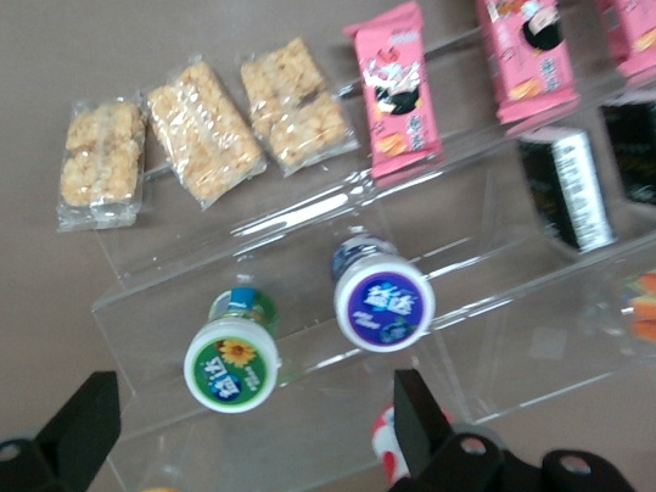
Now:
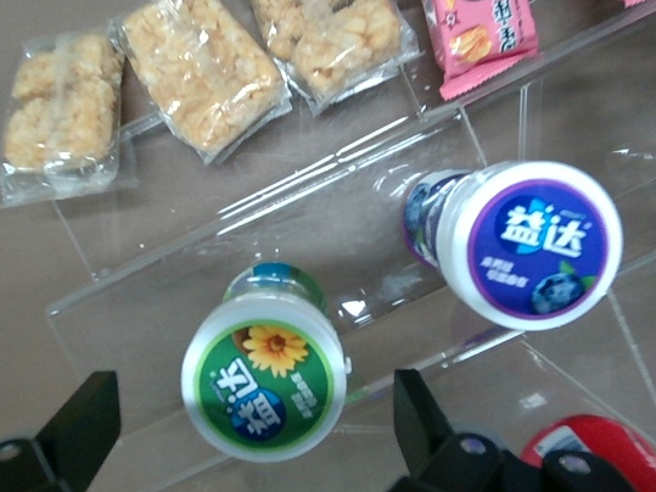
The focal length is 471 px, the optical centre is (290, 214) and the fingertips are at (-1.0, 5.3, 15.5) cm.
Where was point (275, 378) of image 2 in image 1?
[236, 368]
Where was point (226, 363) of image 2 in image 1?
[210, 358]
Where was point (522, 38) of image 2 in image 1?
[427, 142]
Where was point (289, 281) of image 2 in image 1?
[251, 307]
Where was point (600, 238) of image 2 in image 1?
[421, 305]
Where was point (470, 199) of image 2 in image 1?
[350, 280]
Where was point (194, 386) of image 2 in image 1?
[190, 370]
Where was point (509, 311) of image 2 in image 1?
[368, 340]
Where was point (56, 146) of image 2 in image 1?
[99, 192]
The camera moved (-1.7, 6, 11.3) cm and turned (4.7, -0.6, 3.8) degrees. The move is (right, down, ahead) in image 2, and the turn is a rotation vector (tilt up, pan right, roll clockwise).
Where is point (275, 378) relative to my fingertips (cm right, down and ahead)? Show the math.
Same point in image 1: (236, 368)
Lens distortion: small
Without the rotation = (236, 368) rotated by (-4.7, 0.6, -3.8) degrees = (251, 415)
Shift in y = 415 - 378 = 37 px
Pixels from centre = 415 - 214 = 201 px
Depth = (focal length * move down - pixels from centre * move ahead) / shift = (471 * 6 - 201 * 11.3) / 37 = (2826 - 2271.3) / 37 = 554.7 / 37 = 15.0 cm
Right of the camera = (x - centre x) * depth / focal length = (275 - 290) * 15.0 / 471 = -0.5 cm
Down from the camera = (y - centre y) * depth / focal length = (378 - 214) * 15.0 / 471 = 5.2 cm
Offset = (right, down, depth) - fingertips = (-0.5, 5.2, 15.0) - (-1.0, 5.3, 15.5) = (0.5, -0.1, -0.5) cm
If I closed now, would that point be between the fingertips? yes
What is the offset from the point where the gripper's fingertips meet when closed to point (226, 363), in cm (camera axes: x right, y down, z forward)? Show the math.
Same point in image 1: (210, 358)
Lens distortion: small
Without the rotation = (210, 358) rotated by (-4.7, 0.6, -3.8) degrees = (224, 406)
Shift in y = 406 - 363 = 43 px
Pixels from centre = 406 - 214 = 192 px
Depth = (focal length * move down - pixels from centre * move ahead) / shift = (471 * 6 - 192 * 11.3) / 43 = (2826 - 2169.6) / 43 = 656.4 / 43 = 15.3 cm
Right of the camera = (x - centre x) * depth / focal length = (226 - 290) * 15.3 / 471 = -2.1 cm
Down from the camera = (y - centre y) * depth / focal length = (363 - 214) * 15.3 / 471 = 4.8 cm
Offset = (right, down, depth) - fingertips = (-2.1, 4.8, 15.3) - (-1.0, 5.3, 15.5) = (-1.1, -0.5, -0.2) cm
If I closed now, would that point be between the fingertips? yes
